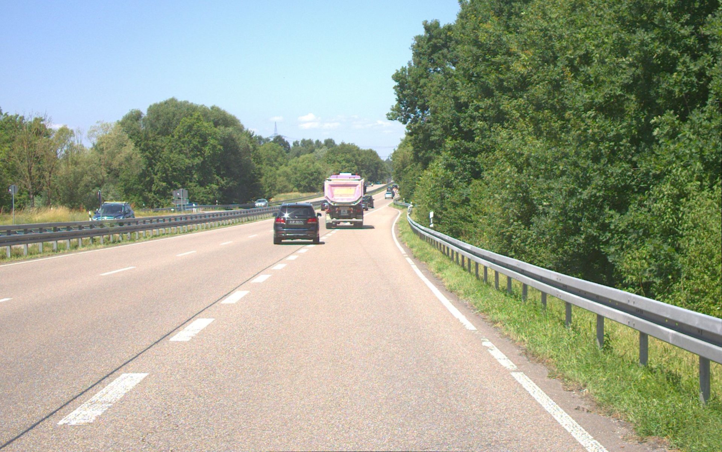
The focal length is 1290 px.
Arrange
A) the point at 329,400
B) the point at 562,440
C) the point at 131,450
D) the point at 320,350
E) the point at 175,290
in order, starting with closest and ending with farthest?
the point at 131,450
the point at 562,440
the point at 329,400
the point at 320,350
the point at 175,290

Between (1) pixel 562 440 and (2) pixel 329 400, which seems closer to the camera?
(1) pixel 562 440

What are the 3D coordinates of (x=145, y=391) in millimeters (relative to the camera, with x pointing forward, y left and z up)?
(10891, 1800, -1422)

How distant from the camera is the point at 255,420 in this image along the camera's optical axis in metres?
9.34

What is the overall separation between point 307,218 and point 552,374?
40.6 m

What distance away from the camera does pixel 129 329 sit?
16284 millimetres

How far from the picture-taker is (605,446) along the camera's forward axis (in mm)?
8394

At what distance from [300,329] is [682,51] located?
8.83 meters

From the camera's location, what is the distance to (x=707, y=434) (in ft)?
26.5

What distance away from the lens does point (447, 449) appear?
8.27 metres

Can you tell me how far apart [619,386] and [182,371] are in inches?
165

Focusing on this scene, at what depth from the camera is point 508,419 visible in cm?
953

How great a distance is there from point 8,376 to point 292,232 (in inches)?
1606

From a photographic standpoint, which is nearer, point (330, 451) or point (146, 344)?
point (330, 451)

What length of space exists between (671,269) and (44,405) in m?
12.0

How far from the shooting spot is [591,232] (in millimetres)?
21861

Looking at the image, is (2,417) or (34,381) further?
(34,381)

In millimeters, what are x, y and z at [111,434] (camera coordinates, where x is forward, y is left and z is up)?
(8711, 1674, -1430)

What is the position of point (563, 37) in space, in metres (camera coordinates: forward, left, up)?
(23.65, -3.76, 3.34)

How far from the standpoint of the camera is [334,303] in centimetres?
2081

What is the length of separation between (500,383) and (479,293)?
10609mm

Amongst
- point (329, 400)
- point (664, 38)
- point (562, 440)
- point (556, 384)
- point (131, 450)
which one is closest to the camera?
point (131, 450)

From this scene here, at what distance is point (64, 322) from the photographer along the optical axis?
1727 cm
